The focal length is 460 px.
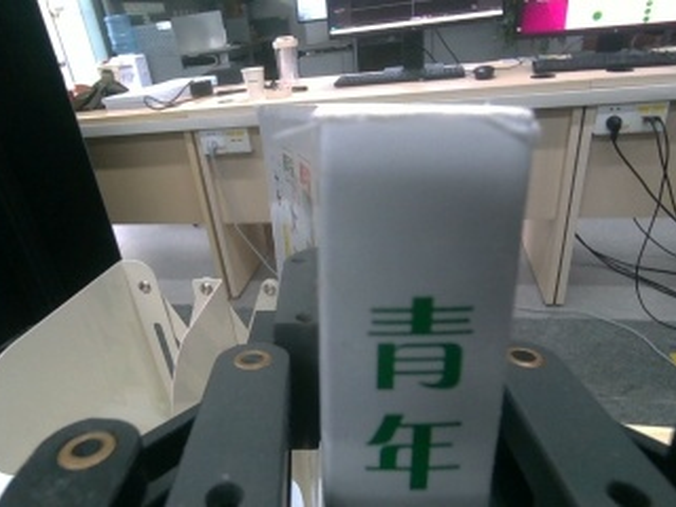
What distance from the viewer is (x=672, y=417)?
117.9cm

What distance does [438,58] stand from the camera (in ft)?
6.015

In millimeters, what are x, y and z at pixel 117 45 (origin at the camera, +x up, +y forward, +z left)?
(1989, 4276, 2107)

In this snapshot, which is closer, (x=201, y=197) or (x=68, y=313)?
(x=68, y=313)

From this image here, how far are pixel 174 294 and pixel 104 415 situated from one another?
5.415ft

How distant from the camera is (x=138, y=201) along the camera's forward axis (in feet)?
5.441

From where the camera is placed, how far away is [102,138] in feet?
5.073

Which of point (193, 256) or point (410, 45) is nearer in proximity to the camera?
point (410, 45)

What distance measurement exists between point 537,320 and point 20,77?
5.526 feet

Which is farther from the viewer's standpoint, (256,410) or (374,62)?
(374,62)

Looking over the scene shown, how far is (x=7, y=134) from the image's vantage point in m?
1.187

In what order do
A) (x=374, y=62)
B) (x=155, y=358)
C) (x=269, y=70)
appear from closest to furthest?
1. (x=155, y=358)
2. (x=269, y=70)
3. (x=374, y=62)

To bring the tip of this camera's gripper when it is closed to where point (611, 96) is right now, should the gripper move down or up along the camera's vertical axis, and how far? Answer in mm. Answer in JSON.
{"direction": "up", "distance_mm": 432}

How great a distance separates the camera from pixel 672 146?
1304 mm

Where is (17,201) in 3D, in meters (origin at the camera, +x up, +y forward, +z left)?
(0.146, 1.251, 0.903)

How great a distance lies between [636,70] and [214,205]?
1363mm

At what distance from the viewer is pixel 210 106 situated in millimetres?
1489

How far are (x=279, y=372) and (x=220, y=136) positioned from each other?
1517mm

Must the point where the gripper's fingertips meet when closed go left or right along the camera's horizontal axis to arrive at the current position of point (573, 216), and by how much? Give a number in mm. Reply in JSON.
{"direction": "right", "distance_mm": 730}

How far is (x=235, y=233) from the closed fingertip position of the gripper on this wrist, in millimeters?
1680

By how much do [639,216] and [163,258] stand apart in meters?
1.915

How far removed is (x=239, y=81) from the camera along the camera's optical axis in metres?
1.832

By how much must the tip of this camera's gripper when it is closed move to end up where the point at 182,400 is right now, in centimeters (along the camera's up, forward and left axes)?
(-7.9, 15.2, 9.5)

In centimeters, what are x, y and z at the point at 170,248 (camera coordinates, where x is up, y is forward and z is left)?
(2.7, 226.9, 84.3)

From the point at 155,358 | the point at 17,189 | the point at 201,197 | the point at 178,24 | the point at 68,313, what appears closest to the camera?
the point at 68,313

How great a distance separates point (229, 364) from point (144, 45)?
5037 millimetres

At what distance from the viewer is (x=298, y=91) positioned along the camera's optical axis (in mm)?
1542
